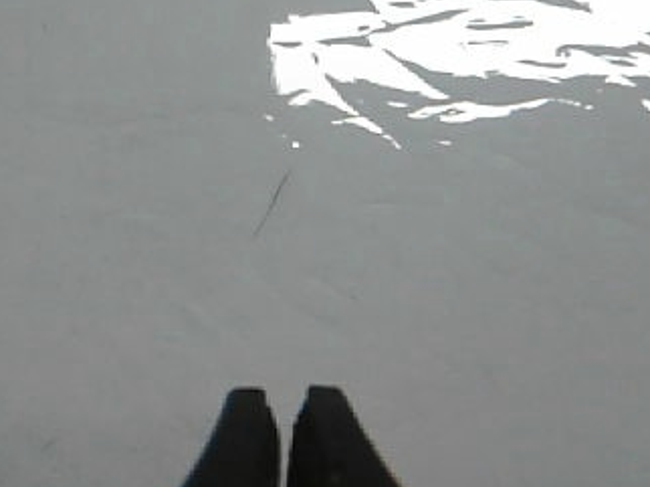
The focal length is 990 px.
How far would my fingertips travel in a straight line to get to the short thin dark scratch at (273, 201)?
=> 10.5 cm.
